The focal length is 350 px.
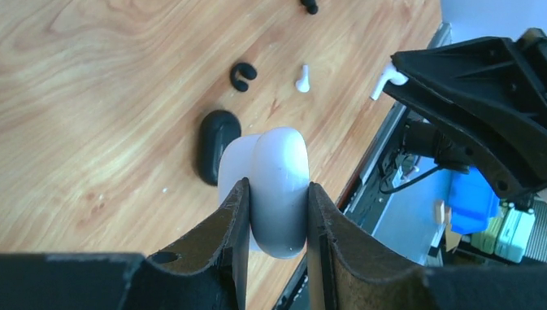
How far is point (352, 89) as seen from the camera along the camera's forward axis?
491 mm

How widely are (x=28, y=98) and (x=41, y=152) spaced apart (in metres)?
0.033

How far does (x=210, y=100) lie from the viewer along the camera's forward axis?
309mm

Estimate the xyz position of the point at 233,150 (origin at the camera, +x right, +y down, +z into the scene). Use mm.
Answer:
(-18, -2, 157)

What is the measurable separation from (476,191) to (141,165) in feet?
3.168

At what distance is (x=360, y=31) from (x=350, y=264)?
0.463 meters

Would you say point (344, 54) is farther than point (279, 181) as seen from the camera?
Yes

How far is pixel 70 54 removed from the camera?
0.220m

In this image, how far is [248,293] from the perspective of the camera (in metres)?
0.400

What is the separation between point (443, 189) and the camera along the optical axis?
37.86 inches

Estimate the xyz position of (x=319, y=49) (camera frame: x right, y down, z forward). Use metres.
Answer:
(0.054, -0.126, 0.415)

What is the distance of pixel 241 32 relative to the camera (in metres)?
0.321

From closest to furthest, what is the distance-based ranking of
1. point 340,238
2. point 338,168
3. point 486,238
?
point 340,238
point 338,168
point 486,238

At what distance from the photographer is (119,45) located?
0.242 m

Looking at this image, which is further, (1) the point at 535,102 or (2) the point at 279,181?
(1) the point at 535,102

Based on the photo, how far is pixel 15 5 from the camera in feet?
0.640

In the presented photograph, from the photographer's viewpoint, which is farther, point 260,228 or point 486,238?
point 486,238

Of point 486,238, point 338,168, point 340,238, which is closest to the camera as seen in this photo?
point 340,238

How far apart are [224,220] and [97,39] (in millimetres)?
190

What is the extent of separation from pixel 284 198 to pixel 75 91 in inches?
6.80

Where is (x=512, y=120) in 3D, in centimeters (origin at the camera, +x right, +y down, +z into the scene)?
(14.8, -2.1, 21.1)

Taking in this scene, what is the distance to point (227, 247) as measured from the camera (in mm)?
82

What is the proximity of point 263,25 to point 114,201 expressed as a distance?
208mm
